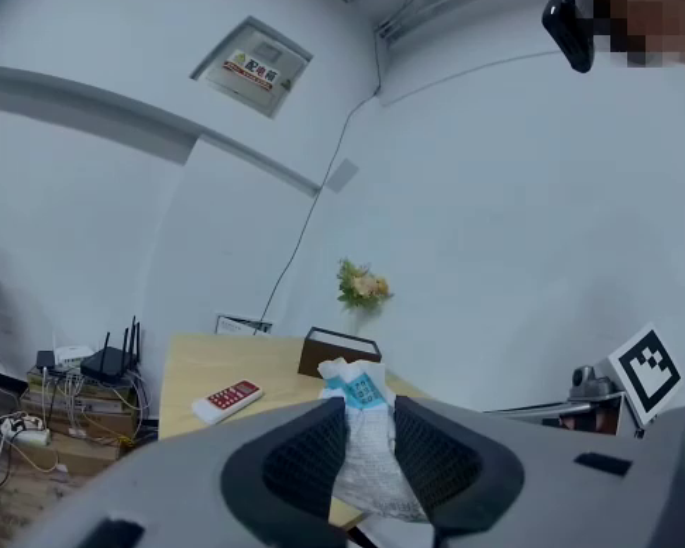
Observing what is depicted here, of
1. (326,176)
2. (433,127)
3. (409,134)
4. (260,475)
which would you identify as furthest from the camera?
(326,176)

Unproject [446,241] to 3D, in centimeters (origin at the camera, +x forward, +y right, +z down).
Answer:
(61.9, 32.2, -10.7)

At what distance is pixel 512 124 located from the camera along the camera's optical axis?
0.52m

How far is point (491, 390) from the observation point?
1.299 feet

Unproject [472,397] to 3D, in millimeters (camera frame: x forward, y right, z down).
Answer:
(424, 326, 313)

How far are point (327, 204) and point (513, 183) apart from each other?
933 mm

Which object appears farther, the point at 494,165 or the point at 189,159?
the point at 189,159

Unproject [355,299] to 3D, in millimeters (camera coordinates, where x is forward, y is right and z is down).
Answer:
(718, 45, 86)

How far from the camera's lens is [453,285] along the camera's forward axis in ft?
1.85

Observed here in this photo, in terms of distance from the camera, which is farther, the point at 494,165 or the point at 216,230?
the point at 216,230

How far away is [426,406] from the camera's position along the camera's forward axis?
0.281ft

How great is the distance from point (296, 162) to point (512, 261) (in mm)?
1052

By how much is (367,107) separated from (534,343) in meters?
1.49

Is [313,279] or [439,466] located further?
[313,279]

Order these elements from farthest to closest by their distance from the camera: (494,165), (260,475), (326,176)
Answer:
1. (326,176)
2. (494,165)
3. (260,475)

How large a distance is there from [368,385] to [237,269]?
3.468 ft

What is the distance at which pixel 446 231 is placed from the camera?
0.63m

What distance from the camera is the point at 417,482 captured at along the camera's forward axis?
6.5 centimetres

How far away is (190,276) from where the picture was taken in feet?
2.93

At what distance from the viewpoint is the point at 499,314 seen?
440 mm

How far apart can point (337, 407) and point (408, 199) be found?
2.717ft

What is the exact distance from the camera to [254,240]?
1.04 metres

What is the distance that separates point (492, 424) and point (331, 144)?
1.36m
